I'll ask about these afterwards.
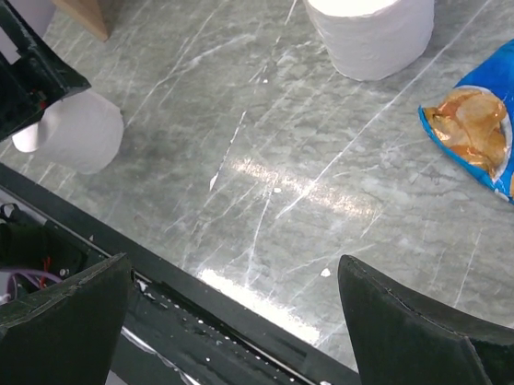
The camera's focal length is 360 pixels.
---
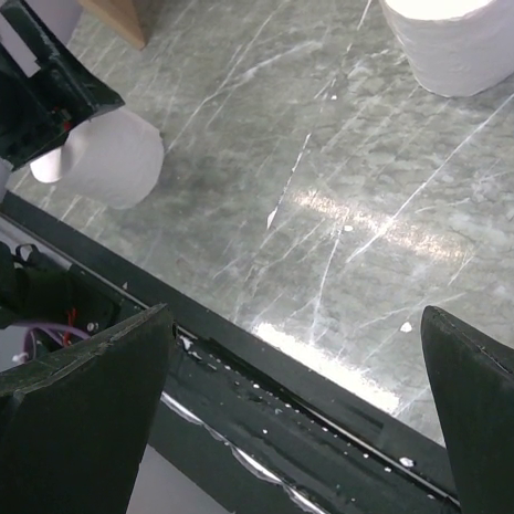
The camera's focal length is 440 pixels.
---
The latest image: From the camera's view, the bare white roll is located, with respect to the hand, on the right.
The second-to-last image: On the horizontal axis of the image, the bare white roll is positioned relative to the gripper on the right.
